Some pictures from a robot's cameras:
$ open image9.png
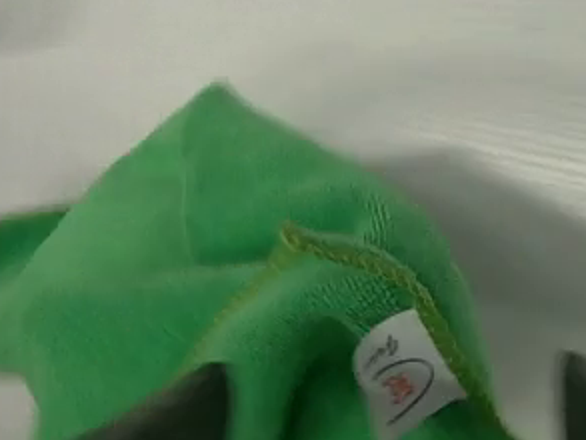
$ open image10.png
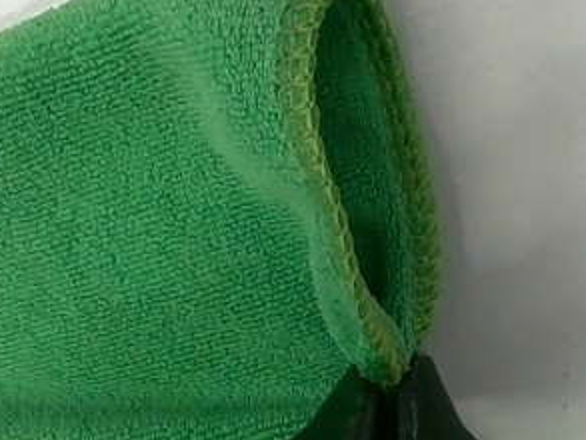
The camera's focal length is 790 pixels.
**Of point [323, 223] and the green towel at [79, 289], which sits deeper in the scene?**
The green towel at [79, 289].

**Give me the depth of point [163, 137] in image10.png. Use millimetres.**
139 mm.

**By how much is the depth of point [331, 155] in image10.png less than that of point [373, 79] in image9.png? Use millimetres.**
247 mm.

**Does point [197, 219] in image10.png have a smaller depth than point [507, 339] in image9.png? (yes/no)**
Yes.

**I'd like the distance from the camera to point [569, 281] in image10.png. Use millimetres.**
131 mm.

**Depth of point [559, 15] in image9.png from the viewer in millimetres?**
323 mm.

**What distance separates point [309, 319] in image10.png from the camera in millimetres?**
141 mm.

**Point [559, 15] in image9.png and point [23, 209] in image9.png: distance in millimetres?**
360 mm.

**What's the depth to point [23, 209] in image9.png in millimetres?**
535 mm.

